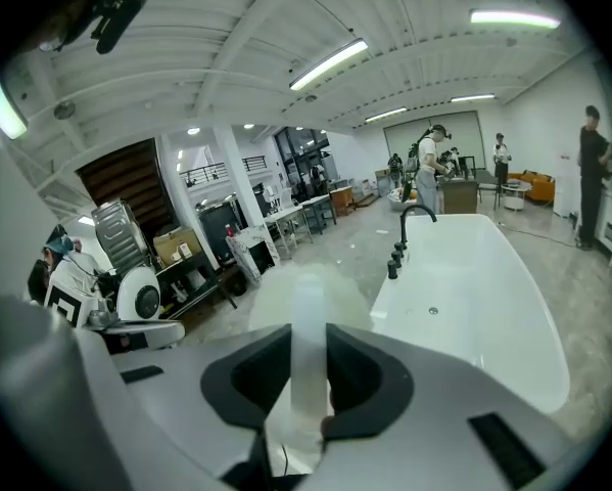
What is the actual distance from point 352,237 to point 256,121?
2.949 meters

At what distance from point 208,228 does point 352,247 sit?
236.8 cm

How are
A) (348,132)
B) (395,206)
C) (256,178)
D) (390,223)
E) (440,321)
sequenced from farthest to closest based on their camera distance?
1. (256,178)
2. (348,132)
3. (395,206)
4. (390,223)
5. (440,321)

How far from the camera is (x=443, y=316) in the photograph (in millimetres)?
758

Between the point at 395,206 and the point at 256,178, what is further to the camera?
the point at 256,178

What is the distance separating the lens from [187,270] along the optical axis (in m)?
1.445

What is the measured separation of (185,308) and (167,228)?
163.8 cm

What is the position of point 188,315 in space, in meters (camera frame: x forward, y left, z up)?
(1.921, 1.811, -1.061)

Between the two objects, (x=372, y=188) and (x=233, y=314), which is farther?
(x=372, y=188)

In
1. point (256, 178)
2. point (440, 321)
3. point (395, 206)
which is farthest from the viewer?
point (256, 178)

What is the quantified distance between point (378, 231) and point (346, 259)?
0.963 meters

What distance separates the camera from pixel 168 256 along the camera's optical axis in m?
1.592

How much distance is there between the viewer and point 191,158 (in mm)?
5411

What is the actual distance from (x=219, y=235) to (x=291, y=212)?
4.317 feet

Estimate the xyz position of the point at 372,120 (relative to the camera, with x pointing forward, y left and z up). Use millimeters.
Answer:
(3664, -1946, 3747)

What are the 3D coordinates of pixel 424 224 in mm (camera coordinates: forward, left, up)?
(1206, -1088, 199)

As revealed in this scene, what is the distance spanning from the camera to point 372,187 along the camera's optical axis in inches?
204.23

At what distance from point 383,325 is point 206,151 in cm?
857.3

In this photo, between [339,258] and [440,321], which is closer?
[440,321]

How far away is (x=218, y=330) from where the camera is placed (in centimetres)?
150.7

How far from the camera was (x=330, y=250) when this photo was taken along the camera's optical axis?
2.574 m

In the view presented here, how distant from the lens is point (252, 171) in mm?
7610

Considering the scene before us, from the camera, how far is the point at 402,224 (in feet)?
2.710
